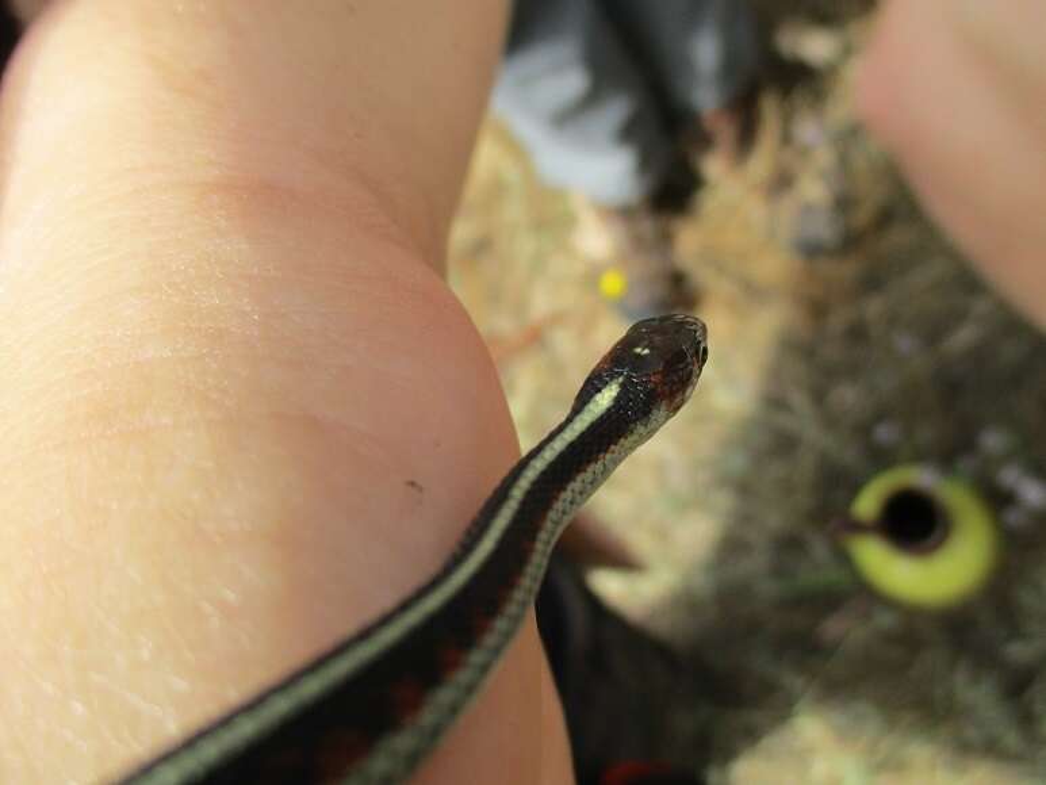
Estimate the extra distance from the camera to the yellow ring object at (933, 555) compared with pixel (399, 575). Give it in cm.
About 30.8 cm.

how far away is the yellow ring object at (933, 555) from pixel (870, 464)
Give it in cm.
About 8.5 cm.

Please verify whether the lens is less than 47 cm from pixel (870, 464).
No.

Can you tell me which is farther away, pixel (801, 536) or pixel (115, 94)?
Pixel (801, 536).

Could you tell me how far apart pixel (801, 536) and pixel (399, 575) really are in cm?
About 43.4 cm.

